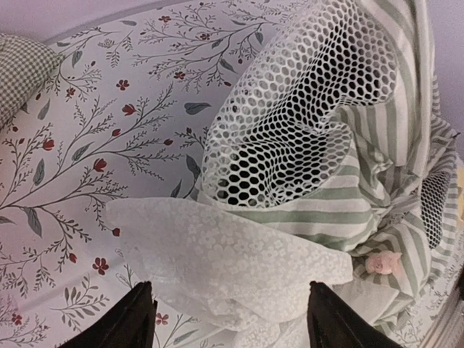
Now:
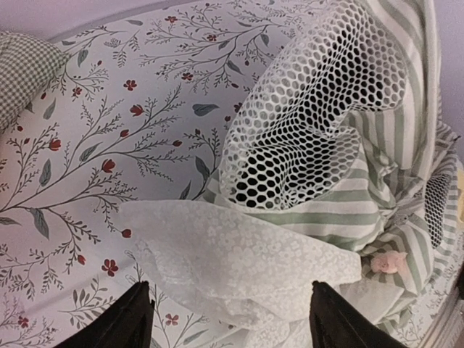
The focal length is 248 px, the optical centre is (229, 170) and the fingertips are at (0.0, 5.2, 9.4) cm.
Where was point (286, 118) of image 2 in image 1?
[272, 114]
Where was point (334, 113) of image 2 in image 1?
[322, 107]
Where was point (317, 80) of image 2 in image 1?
[304, 74]
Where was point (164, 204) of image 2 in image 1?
[147, 202]
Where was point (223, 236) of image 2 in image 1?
[203, 234]
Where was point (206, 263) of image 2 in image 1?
[188, 261]
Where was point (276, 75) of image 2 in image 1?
[259, 69]
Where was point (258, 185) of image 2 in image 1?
[240, 182]
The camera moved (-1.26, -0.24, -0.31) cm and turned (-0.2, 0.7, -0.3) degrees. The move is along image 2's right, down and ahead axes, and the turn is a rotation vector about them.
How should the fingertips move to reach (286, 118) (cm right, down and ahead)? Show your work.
Same point in image 1: (272, 114)
Lens distortion: small
Corrected for the turn = (272, 114) rotated by (0.2, -0.7, 0.3) degrees = (269, 113)
Parallax in x = 269 - 286 = -17 px
Pixels from centre = 269 - 229 = 40 px
Depth = (focal length × move right - pixels from centre × move ahead) / parallax = (248 × (-1.26) - 40 × (-0.31)) / (-17) = (-312.48 - (-12.4)) / (-17) = -300.08 / (-17) = 17.7 cm
Right of the camera = (x - centre x) × depth / focal length = (286 - 229) × 17.7 / 248 = 4.1 cm
Down from the camera = (y - centre y) × depth / focal length = (118 - 170) × 17.7 / 248 = -3.7 cm
Offset = (right, down, depth) - fingertips = (4.1, -3.7, 17.7) - (0.0, 5.2, 9.4) = (4.1, -8.9, 8.3) cm
Between the fingers? no
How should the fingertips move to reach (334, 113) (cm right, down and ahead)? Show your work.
Same point in image 1: (322, 107)
Lens distortion: too large to triangulate
Depth by eye ≈ 17.3 cm
Right of the camera ≈ 7.9 cm
Down from the camera ≈ -4.3 cm
Offset = (right, down, depth) - fingertips = (7.9, -4.3, 17.3) - (0.0, 5.2, 9.4) = (7.9, -9.5, 7.9) cm
Between the fingers? no
